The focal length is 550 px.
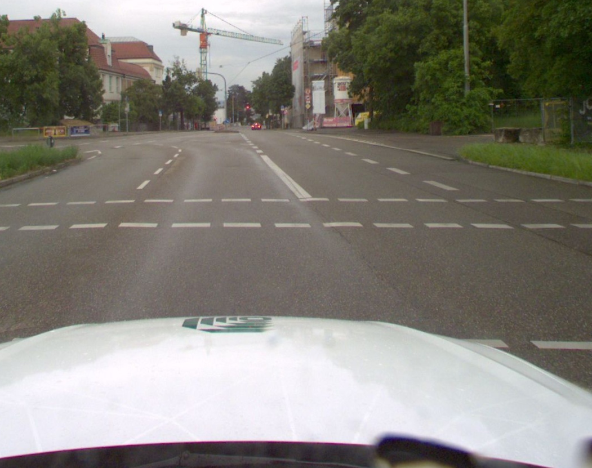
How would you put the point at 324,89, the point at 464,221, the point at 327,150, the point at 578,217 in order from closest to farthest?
the point at 464,221
the point at 578,217
the point at 327,150
the point at 324,89

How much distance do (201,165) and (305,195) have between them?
693cm

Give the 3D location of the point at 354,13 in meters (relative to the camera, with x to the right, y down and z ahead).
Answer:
(5.07, -18.83, 46.09)

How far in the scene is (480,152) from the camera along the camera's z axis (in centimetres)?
1789

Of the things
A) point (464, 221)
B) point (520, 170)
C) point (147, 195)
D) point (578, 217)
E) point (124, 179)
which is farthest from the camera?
point (520, 170)

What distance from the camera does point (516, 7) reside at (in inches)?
748

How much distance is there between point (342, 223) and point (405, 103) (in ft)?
122

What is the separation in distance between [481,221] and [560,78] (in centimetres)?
1345

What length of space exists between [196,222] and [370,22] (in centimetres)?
3615

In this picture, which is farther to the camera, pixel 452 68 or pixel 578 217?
pixel 452 68

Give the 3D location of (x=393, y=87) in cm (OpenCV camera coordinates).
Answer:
(735, -1105, 4208)

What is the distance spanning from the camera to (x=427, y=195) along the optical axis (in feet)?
35.4

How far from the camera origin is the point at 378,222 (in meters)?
7.95

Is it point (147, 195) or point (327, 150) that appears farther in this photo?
point (327, 150)

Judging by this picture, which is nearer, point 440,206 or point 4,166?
point 440,206

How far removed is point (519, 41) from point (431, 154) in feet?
19.2

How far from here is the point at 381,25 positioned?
132ft

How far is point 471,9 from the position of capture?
3671cm

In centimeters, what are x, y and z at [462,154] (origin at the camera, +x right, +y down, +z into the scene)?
(534, -264, 1875)

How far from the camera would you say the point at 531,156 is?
1571 cm

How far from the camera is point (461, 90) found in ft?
117

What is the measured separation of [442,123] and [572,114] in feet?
40.9

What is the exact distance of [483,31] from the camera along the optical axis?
37270 mm
